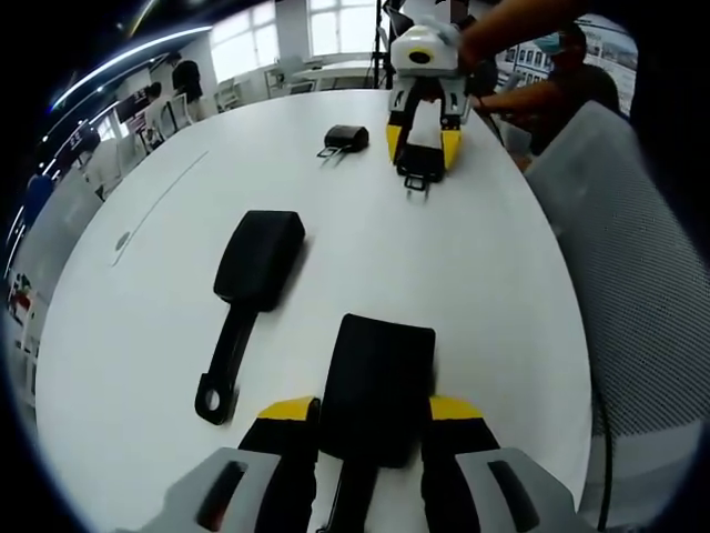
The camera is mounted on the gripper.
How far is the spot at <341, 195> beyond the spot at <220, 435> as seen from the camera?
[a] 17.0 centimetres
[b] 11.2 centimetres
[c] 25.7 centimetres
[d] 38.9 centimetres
[b]
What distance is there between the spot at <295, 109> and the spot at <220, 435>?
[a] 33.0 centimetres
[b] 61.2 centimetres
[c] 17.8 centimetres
[b]
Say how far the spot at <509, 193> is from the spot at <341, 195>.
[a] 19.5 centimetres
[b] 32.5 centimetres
[a]
